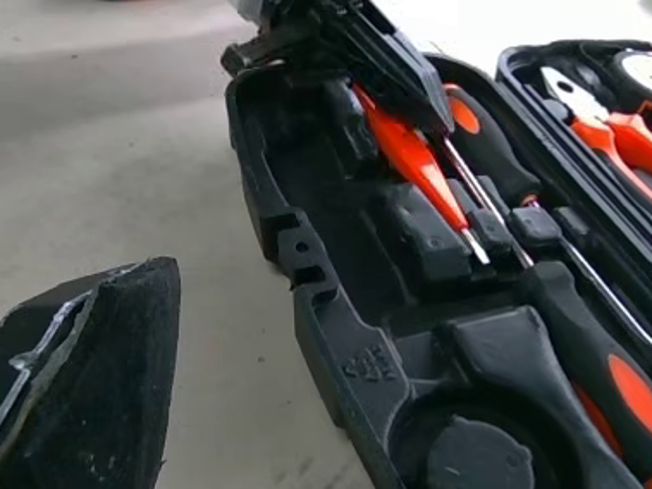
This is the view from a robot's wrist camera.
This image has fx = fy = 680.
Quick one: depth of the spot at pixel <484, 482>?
about 20.6 centimetres

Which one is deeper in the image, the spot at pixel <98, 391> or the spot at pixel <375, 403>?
the spot at pixel <375, 403>

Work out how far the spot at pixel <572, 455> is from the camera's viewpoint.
about 21.3 centimetres

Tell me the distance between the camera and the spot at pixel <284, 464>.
about 22.5 centimetres

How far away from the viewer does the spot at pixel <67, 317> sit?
about 7.2 centimetres

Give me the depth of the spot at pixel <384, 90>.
about 30.3 centimetres

